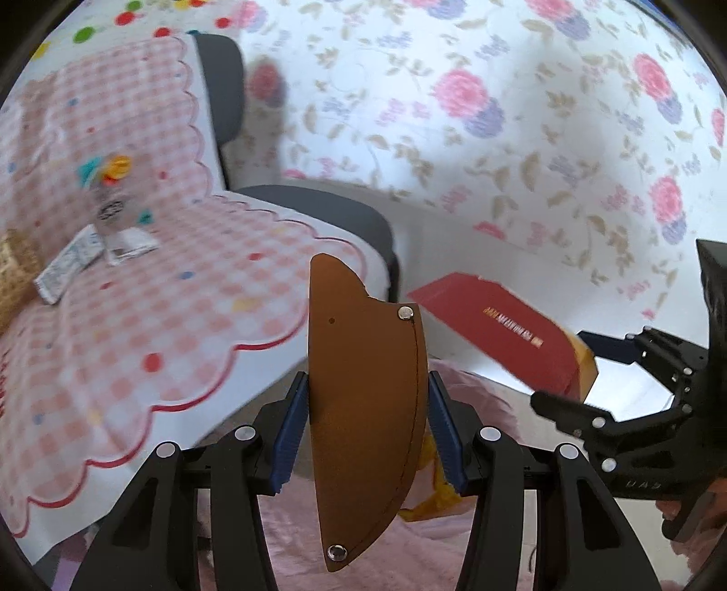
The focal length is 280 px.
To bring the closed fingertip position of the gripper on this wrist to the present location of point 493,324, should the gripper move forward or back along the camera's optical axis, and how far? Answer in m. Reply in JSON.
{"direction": "forward", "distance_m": 0.056}

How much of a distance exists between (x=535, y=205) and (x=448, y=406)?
540mm

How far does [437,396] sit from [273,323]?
5.76 inches

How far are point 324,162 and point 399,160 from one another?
188 mm

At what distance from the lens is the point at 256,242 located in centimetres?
28.3

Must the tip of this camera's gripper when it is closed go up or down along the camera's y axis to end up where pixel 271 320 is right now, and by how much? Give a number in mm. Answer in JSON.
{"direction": "up", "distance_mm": 27}

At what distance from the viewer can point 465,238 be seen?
1.873 ft

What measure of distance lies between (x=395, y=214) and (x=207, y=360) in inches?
21.25

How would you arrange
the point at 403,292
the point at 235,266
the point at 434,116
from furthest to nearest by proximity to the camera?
the point at 403,292 > the point at 434,116 > the point at 235,266

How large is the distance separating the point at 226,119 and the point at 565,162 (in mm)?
636

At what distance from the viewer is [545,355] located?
0.520 ft

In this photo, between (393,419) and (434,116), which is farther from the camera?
(434,116)

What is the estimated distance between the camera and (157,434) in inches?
5.13

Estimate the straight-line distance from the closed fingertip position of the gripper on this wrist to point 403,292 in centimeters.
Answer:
60.9

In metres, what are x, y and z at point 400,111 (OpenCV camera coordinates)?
(0.070, -0.406, 0.466)

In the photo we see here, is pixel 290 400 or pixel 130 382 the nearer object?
pixel 290 400

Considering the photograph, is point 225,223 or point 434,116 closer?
point 225,223

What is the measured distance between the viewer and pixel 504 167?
447 millimetres

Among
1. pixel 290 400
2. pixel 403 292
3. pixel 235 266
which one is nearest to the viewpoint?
pixel 290 400

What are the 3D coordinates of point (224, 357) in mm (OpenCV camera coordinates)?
(-98, 32, 176)

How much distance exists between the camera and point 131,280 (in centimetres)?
21.0

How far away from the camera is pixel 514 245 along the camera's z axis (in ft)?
1.729

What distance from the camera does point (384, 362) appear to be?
0.114 meters

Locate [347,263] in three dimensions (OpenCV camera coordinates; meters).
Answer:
(-0.018, -0.045, 0.272)

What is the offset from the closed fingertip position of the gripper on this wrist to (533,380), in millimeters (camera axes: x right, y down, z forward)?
(103, 8, 15)

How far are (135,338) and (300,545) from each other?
205 mm

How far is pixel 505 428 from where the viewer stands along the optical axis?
36.5 cm
